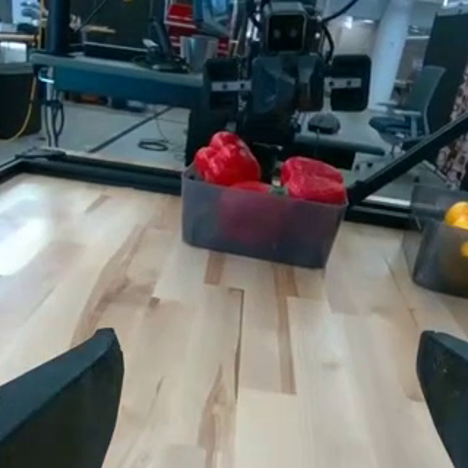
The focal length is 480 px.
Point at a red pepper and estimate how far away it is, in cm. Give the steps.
Position in the image: (224, 165)
Opposite edges: (195, 165), (258, 165)
Span in the image = 258 - 195 = 63 px
Real span ~ 8.0 cm
Depth = focal length * real span / span in the image = 480 * 8.0 / 63 = 61.0 cm
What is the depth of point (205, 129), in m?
1.03
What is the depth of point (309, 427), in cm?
32.4
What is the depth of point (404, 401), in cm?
36.2
